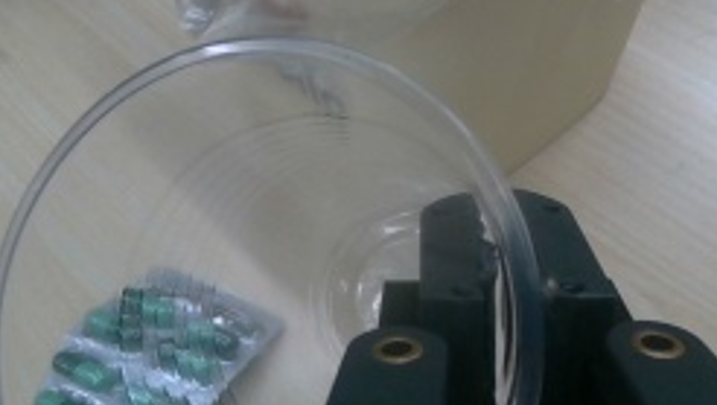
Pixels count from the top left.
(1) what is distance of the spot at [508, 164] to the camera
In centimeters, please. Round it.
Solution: The camera is 26 cm from the spot at [508, 164].
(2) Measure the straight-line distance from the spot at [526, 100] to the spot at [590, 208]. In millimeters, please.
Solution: The distance is about 58 mm.
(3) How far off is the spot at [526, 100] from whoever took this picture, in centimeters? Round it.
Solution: Its depth is about 23 cm.
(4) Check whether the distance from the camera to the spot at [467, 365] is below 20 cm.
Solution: Yep.
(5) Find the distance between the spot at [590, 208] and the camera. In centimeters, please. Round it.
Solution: Its depth is about 25 cm.
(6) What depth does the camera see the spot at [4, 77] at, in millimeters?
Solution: That's 320 mm.
